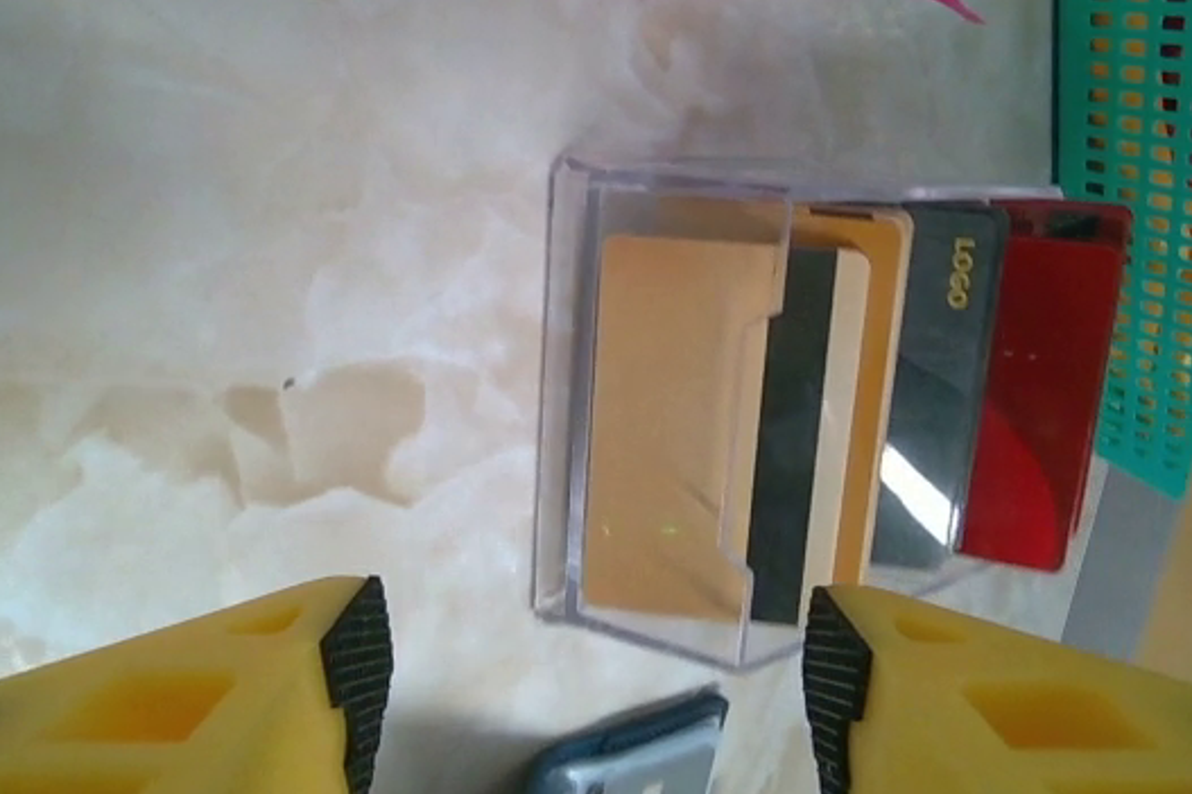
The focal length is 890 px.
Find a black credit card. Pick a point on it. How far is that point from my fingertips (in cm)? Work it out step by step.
Where the fingertips would meet: pixel (599, 624), depth ≈ 9.4 cm
Black credit card: pixel (960, 236), depth ≈ 19.5 cm
Forward = object depth - fingertip depth = 19.5 - 9.4 = 10.1 cm
Right of the fingertips ≈ 8.0 cm
Down from the fingertips ≈ -4.8 cm
Total distance = √(forward² + right² + down²) = √(10.1² + 8.0² + (-4.8)²) = 13.7 cm
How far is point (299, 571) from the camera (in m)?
0.159
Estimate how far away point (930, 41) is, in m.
0.294
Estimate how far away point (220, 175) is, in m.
0.136
